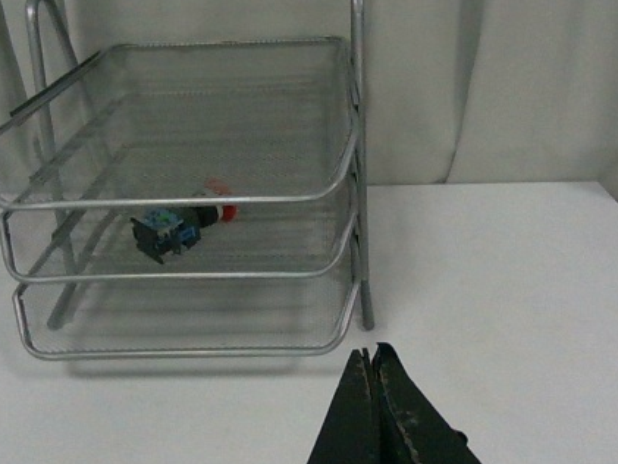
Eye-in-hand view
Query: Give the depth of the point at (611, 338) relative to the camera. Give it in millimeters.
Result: 491 mm
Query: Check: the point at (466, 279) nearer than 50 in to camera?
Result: Yes
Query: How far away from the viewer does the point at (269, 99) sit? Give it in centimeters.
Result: 66.9 cm
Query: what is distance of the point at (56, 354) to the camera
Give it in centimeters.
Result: 43.5 cm
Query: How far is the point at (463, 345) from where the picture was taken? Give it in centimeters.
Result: 48.7 cm
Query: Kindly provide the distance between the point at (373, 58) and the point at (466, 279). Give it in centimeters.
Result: 27.6 cm
